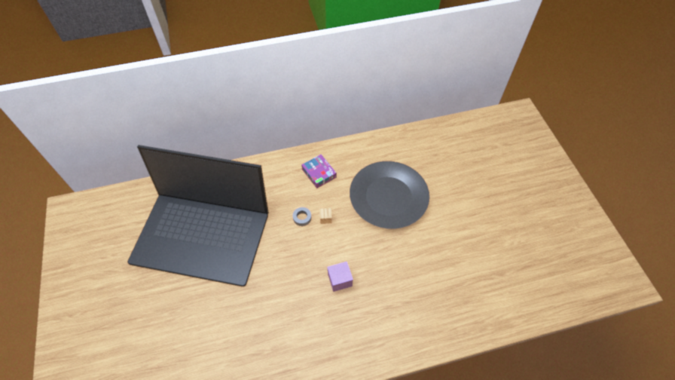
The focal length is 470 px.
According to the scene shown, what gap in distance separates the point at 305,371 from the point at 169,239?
0.54 meters

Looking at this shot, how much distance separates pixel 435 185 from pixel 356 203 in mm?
257

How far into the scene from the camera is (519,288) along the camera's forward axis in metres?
1.28

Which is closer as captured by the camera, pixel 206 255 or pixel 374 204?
pixel 206 255

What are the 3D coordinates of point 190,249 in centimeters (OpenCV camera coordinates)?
(-41.5, 16.8, 132.8)

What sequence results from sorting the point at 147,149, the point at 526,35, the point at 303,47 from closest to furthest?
the point at 147,149 < the point at 303,47 < the point at 526,35

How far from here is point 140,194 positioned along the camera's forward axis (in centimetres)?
143.9

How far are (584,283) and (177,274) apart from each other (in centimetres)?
112.2

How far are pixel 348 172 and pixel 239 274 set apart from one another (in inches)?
18.29

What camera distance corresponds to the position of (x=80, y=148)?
150.4cm

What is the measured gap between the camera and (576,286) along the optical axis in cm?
128.1

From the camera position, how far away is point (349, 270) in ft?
4.11

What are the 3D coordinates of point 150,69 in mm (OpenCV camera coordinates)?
(-530, -340, 1327)

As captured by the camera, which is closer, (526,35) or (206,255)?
(206,255)

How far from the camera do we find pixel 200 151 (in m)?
1.67

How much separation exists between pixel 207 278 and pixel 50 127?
673mm

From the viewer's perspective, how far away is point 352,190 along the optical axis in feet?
4.69

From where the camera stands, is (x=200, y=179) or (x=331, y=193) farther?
(x=331, y=193)

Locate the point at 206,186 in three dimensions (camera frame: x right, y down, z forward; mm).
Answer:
(-374, -10, 1340)

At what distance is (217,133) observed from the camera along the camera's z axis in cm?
161.4

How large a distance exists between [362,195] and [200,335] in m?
0.60

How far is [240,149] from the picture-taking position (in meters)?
1.72

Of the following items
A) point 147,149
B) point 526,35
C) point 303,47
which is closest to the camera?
point 147,149
